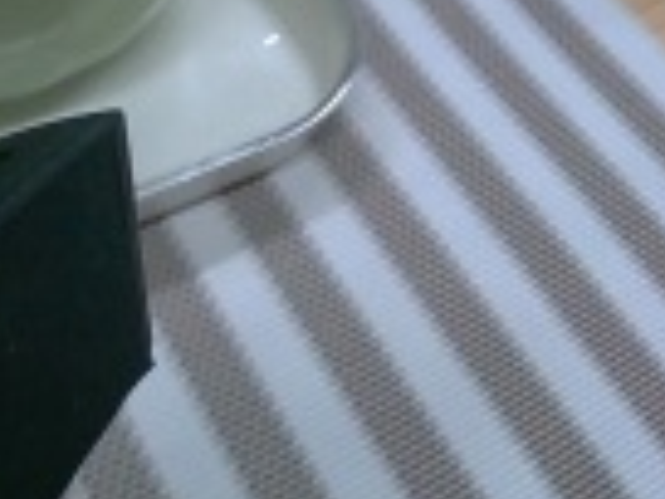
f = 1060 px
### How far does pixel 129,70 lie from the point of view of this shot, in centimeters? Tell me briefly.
The camera sees pixel 129,70 at a depth of 24.5 cm.

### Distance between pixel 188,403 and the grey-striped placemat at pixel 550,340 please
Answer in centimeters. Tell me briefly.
The grey-striped placemat at pixel 550,340 lies at a distance from pixel 188,403 of about 6.9 cm.

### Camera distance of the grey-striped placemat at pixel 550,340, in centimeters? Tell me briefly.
The grey-striped placemat at pixel 550,340 has a depth from the camera of 21.1 cm.

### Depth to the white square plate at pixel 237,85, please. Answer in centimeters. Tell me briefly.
The white square plate at pixel 237,85 lies at roughly 24.4 cm from the camera.

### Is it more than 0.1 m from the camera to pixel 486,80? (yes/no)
yes

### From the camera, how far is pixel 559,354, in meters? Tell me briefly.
Pixel 559,354 appears at a camera distance of 0.210 m.

